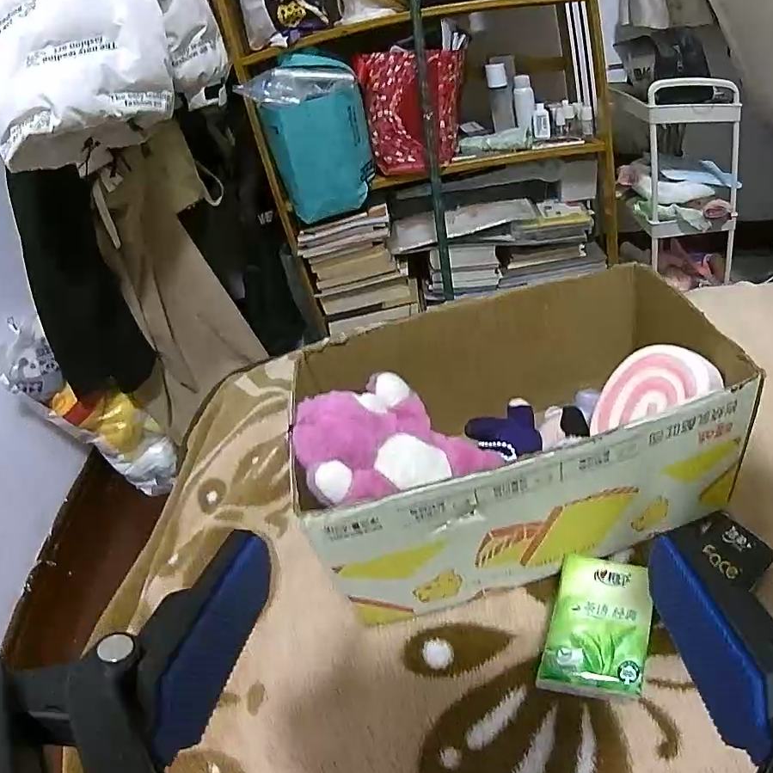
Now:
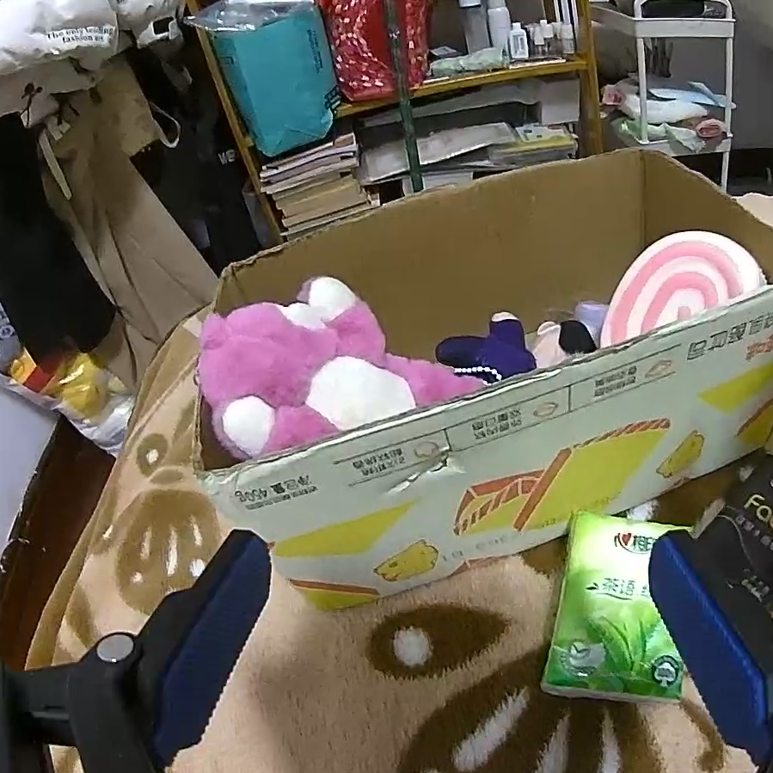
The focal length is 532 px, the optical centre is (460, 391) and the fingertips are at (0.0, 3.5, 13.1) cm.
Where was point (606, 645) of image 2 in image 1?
[584, 651]
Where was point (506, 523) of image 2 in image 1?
[513, 559]
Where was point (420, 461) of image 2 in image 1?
[456, 511]
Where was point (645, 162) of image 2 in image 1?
[638, 278]
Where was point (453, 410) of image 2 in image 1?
[480, 477]
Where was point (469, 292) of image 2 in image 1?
[491, 380]
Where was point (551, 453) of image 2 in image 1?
[548, 509]
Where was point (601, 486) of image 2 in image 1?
[586, 535]
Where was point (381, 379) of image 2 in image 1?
[428, 452]
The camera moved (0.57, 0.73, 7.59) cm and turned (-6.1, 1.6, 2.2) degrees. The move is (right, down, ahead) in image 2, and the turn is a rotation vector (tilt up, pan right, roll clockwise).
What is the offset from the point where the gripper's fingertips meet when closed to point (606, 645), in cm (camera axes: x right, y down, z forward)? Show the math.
In image 1: (584, 651)
Lens distortion: too large to triangulate
Depth ≈ 17.4 cm
Right of the camera ≈ 5.3 cm
Down from the camera ≈ 9.3 cm
Offset = (right, down, depth) - fingertips = (5.3, 9.3, 17.4) - (0.0, 3.5, 13.1) = (5.3, 5.8, 4.3) cm
Between the fingers? no
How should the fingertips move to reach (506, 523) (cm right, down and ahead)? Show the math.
In image 1: (513, 559)
Lens distortion: too large to triangulate
Depth ≈ 21.0 cm
Right of the camera = (x - centre x) * depth / focal length = (506 - 460) * 21.0 / 532 = 1.8 cm
Down from the camera = (y - centre y) * depth / focal length = (523 - 391) * 21.0 / 532 = 5.2 cm
Offset = (right, down, depth) - fingertips = (1.8, 5.2, 21.0) - (0.0, 3.5, 13.1) = (1.8, 1.7, 7.9) cm
Between the fingers? no
